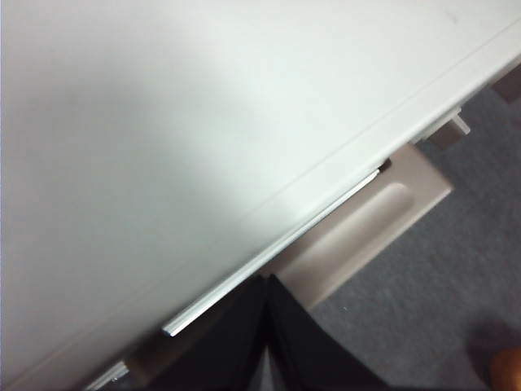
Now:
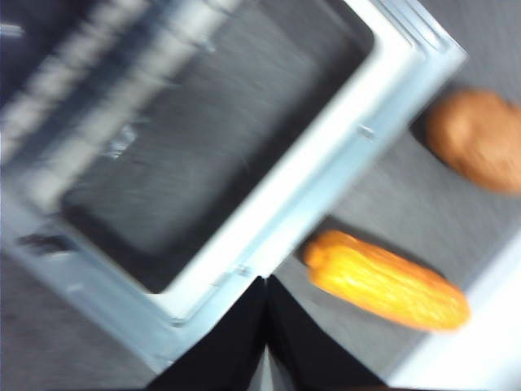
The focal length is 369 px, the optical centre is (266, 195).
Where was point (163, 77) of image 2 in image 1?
hidden
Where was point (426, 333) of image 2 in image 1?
out of view
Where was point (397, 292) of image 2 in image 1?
out of view
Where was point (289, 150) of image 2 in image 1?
hidden
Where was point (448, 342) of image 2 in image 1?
out of view
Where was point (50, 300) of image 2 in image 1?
out of view
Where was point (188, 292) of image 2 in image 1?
out of view
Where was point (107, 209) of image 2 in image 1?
out of view
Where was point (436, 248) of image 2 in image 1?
out of view
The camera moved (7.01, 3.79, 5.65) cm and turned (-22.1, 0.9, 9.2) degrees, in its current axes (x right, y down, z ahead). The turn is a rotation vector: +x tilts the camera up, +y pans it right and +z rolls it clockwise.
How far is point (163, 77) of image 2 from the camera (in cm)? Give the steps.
Same point in image 1: hidden, so can't triangulate
Estimated depth ≈ 26.6 cm
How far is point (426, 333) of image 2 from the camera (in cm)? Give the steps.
Same point in image 1: out of view, so can't triangulate
Estimated depth ≈ 30.3 cm
